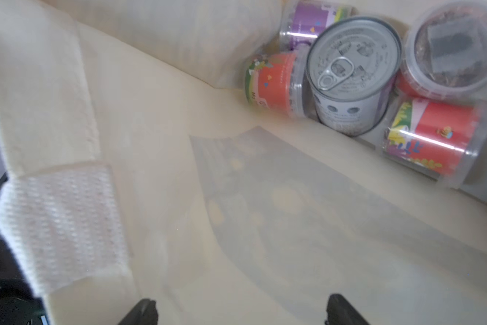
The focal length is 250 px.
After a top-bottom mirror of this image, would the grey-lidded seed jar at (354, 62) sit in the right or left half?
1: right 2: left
1
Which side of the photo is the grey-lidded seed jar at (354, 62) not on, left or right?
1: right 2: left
2
